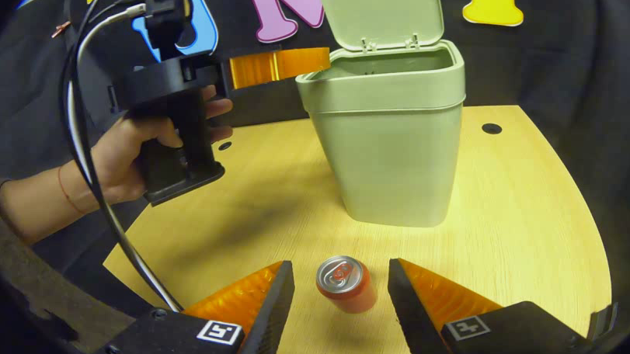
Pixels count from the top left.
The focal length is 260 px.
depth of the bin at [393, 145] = 11 in
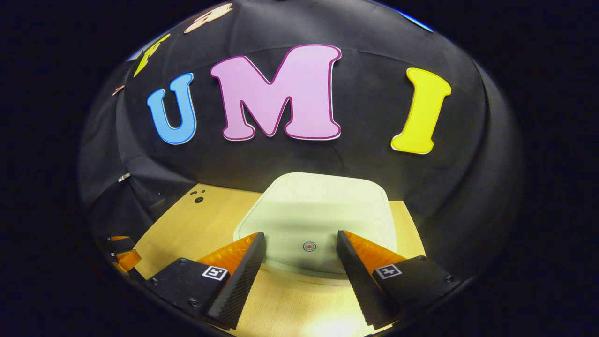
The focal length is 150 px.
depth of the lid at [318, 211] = 8 in
